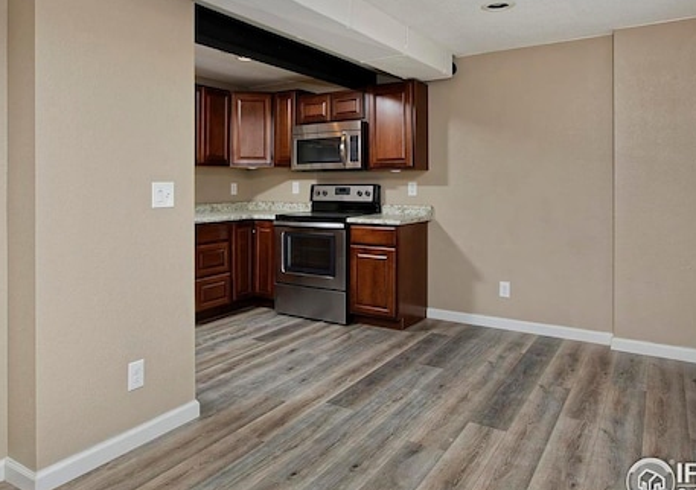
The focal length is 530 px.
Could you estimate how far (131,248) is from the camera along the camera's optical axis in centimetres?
238

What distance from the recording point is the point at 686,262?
3.69 m

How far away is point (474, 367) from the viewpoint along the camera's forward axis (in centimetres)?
357

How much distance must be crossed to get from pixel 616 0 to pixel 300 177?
10.6ft

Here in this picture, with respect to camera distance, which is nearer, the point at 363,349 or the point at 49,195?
the point at 49,195

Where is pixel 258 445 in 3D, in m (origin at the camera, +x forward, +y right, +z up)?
(2.50, -0.42, -0.92)

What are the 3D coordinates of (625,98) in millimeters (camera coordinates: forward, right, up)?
(3783, 1968, 1051)

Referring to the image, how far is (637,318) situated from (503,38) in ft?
7.47

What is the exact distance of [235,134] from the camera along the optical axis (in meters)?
5.16

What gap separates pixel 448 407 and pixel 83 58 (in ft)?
8.14

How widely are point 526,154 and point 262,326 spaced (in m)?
2.60

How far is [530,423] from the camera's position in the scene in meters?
2.77

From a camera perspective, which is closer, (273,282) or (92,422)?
(92,422)

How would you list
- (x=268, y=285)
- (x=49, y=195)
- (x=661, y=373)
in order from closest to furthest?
(x=49, y=195) → (x=661, y=373) → (x=268, y=285)

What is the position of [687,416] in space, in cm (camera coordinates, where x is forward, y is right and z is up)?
(288, 175, -88)

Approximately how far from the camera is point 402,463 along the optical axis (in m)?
2.37

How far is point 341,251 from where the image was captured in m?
4.52

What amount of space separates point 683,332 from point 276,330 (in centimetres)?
294

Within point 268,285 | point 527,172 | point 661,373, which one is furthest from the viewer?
point 268,285

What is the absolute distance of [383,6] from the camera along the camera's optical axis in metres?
3.29

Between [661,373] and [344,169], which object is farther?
[344,169]

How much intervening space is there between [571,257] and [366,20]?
95.2 inches

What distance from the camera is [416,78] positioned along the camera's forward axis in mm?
4478
